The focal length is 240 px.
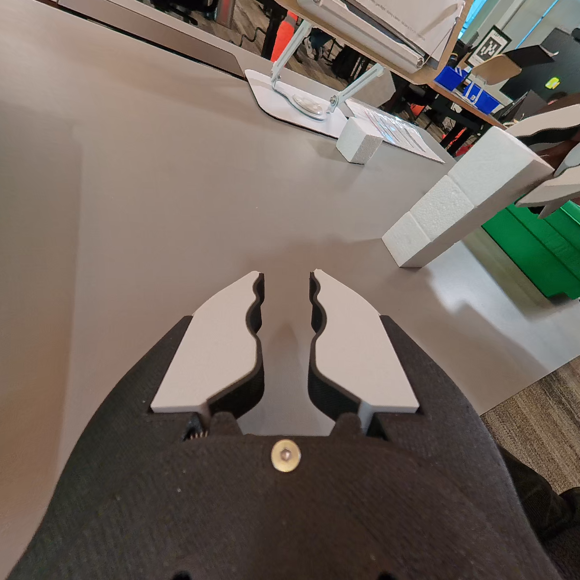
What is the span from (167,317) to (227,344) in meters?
0.098

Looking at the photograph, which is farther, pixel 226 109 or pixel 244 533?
pixel 226 109

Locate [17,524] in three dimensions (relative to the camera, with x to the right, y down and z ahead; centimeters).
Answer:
(-10.5, 9.1, 9.4)

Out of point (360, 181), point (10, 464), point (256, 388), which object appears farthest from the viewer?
point (360, 181)

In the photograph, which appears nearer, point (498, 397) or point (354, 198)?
point (498, 397)

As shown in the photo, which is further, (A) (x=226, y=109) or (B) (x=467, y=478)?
(A) (x=226, y=109)

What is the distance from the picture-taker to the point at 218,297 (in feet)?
0.341

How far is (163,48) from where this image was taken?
0.380 m

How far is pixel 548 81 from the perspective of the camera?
408.1 centimetres

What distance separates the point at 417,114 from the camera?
4129 mm

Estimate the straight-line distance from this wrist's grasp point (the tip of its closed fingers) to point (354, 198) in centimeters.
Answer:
26.5

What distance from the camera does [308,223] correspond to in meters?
0.278

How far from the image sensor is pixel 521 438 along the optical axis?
1233 mm

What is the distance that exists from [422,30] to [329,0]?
167 millimetres

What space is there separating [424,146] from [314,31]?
4.633 m

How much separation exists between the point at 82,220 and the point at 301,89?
558 mm

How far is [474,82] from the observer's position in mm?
2213

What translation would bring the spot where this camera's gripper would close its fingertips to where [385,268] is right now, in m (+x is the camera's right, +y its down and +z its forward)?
(0.116, -0.016, 0.146)

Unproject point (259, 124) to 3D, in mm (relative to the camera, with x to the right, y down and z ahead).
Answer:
(-45, -249, 364)

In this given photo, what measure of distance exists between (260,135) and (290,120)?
9.6cm

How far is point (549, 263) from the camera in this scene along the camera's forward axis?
1.410 ft

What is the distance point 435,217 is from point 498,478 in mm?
268

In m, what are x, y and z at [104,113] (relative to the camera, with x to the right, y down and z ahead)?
(-0.183, -0.175, 0.241)

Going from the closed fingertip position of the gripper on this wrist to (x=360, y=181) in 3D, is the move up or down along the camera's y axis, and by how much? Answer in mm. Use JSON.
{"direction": "up", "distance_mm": 168}

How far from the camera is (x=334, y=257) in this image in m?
0.264

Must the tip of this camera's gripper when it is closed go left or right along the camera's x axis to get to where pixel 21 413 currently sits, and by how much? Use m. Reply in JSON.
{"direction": "left", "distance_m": 0.120}

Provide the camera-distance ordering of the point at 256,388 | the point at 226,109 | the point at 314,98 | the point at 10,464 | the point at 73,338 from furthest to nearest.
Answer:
the point at 314,98, the point at 226,109, the point at 73,338, the point at 10,464, the point at 256,388
